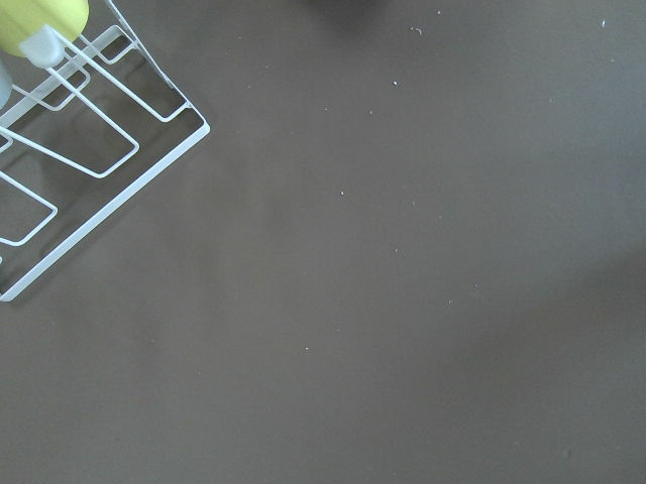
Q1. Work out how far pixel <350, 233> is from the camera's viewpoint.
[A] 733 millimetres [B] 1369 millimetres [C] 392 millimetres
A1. C

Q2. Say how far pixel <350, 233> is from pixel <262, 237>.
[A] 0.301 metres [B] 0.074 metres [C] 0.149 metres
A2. B

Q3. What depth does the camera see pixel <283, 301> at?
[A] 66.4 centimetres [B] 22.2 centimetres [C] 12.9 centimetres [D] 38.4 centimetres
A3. D

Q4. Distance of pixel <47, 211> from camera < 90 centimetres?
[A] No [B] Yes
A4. B

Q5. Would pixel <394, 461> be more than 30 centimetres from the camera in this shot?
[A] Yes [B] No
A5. A

